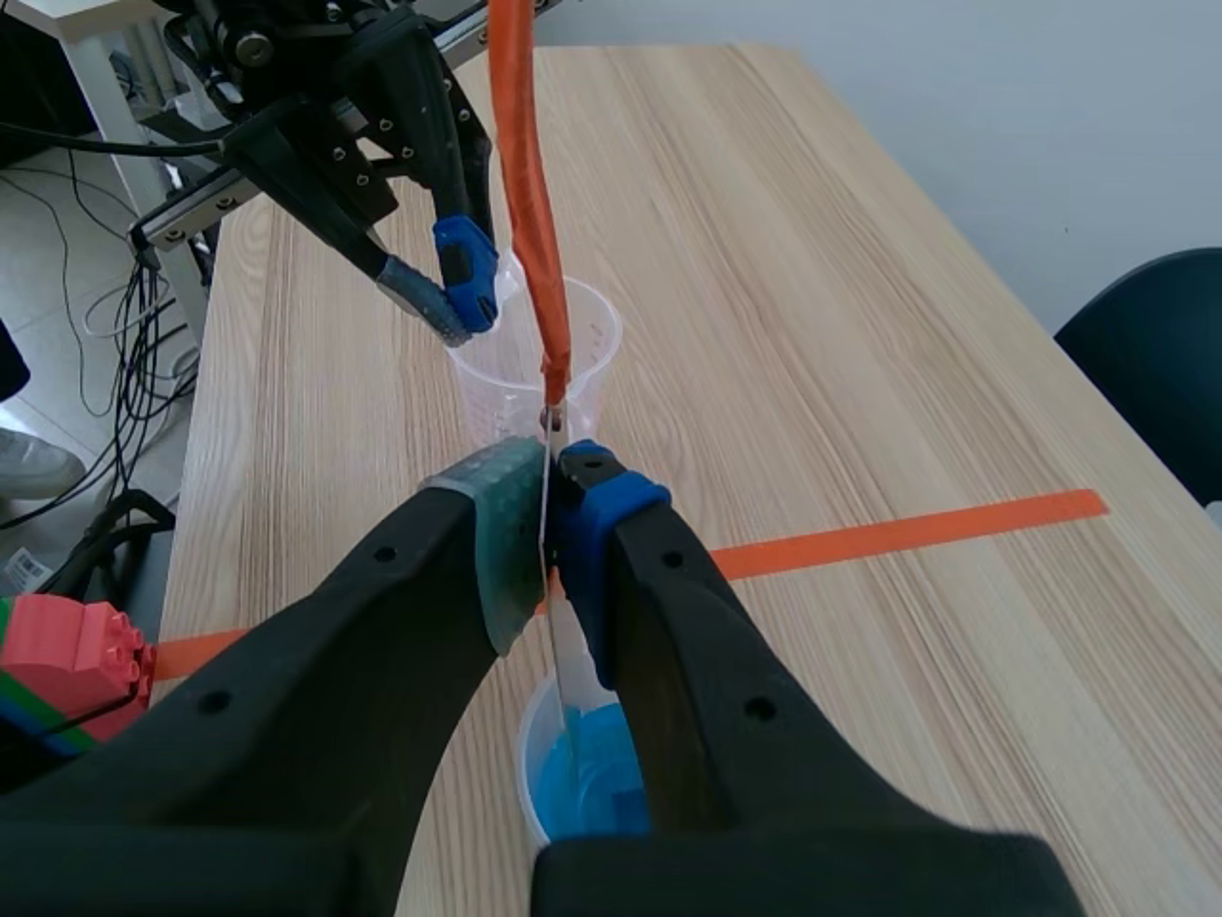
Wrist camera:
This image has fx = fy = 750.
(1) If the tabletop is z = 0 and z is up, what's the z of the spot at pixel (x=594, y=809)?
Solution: 3.1 cm
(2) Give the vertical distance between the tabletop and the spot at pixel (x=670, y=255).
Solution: 0.0 cm
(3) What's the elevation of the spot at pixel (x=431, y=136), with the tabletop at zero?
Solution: 24.0 cm
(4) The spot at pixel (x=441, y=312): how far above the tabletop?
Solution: 21.1 cm
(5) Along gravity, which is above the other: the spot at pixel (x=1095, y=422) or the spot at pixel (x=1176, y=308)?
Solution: the spot at pixel (x=1176, y=308)
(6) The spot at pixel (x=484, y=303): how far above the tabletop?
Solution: 21.0 cm
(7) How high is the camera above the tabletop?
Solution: 35.1 cm
